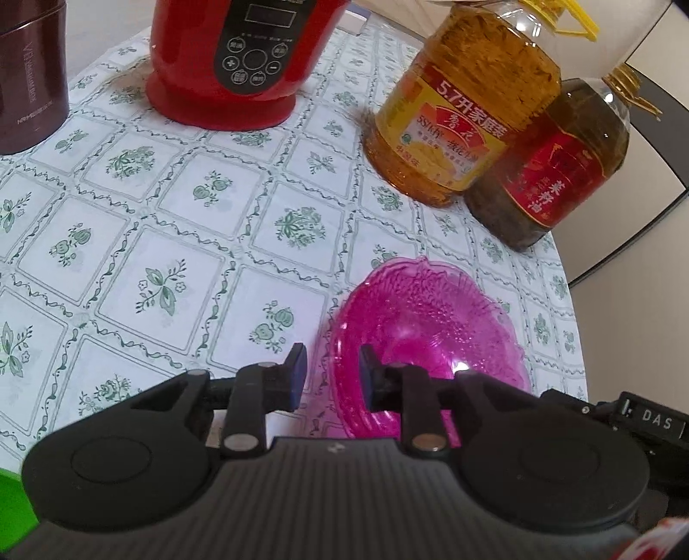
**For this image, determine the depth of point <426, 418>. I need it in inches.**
About 2.8 in.

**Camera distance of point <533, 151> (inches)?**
About 13.9 in.

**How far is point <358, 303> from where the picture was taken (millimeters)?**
About 211 mm.

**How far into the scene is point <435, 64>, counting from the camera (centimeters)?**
About 29.6 cm.

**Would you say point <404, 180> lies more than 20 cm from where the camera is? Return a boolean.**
True

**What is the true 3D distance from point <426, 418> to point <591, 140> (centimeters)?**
About 42.2 cm.

